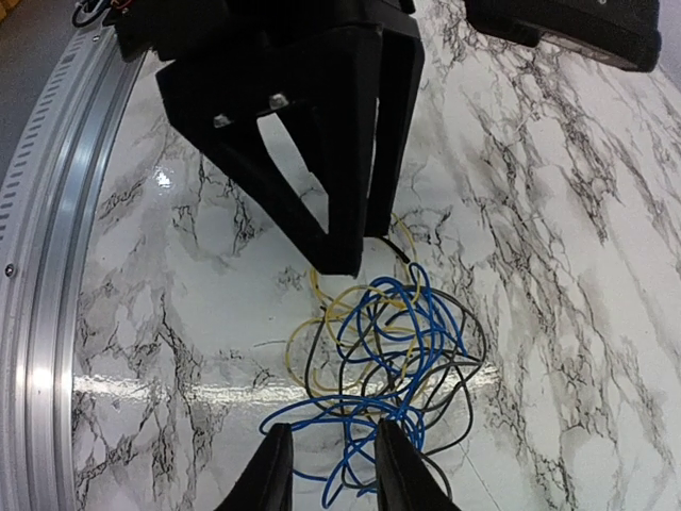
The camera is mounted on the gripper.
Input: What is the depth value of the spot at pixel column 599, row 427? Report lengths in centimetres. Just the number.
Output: 18.2
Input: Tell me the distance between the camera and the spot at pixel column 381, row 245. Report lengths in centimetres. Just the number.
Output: 22.6
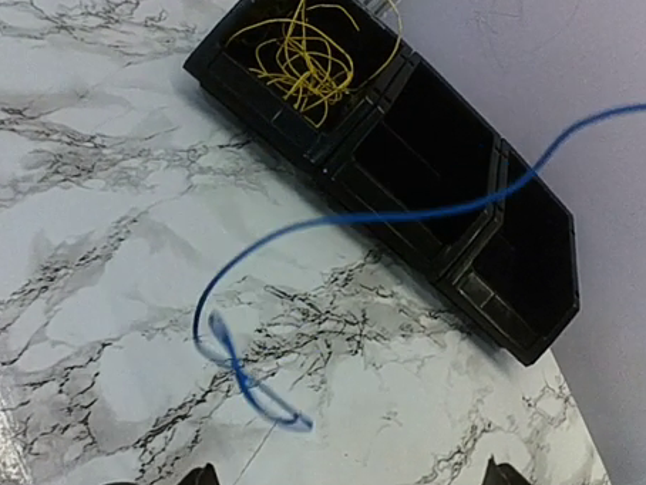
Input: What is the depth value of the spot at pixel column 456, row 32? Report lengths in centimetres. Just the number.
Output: 55.1
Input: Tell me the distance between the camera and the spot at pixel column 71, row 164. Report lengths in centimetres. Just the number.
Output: 25.2
